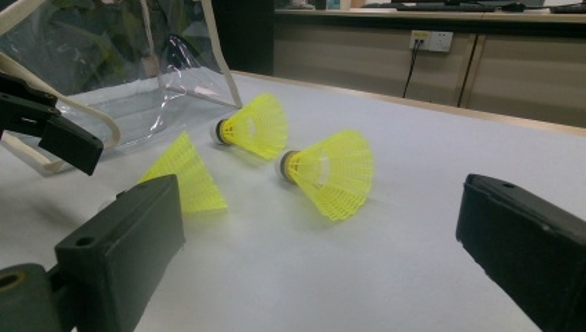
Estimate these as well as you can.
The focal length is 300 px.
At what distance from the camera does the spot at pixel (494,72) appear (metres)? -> Roughly 1.33 metres from the viewpoint.
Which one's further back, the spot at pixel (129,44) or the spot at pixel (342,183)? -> The more distant is the spot at pixel (129,44).
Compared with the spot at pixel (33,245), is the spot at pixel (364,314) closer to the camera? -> Yes
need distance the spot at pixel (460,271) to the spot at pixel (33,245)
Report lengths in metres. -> It's about 0.28 metres.
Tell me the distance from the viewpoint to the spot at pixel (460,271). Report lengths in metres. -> Depth: 0.18 metres.
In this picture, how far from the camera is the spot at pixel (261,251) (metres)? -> Depth: 0.19 metres.
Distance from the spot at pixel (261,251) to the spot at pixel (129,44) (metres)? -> About 0.28 metres apart.
